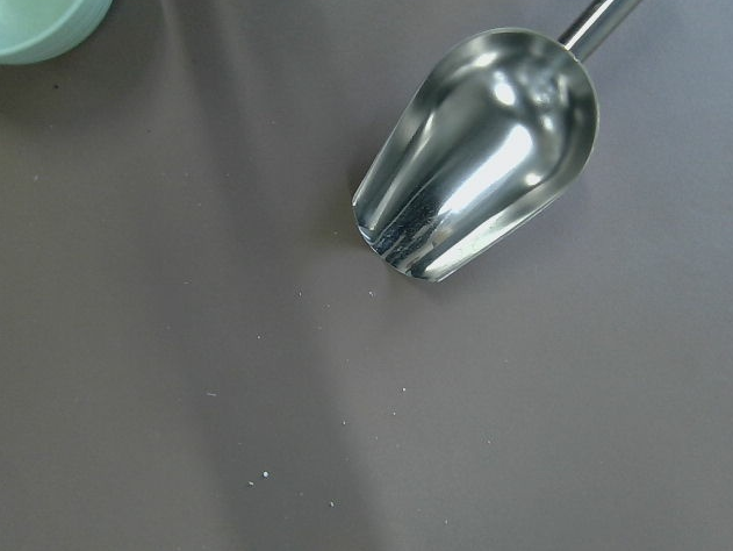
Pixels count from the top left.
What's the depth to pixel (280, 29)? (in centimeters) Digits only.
32.7
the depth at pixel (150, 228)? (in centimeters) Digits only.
33.5
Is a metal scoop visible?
yes
